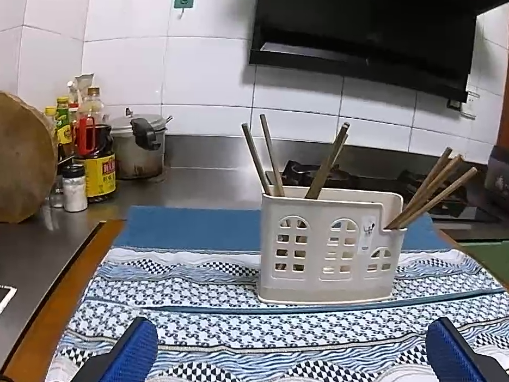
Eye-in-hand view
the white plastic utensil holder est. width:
18.7 centimetres
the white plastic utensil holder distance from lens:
41.6 centimetres
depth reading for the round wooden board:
50.6 centimetres
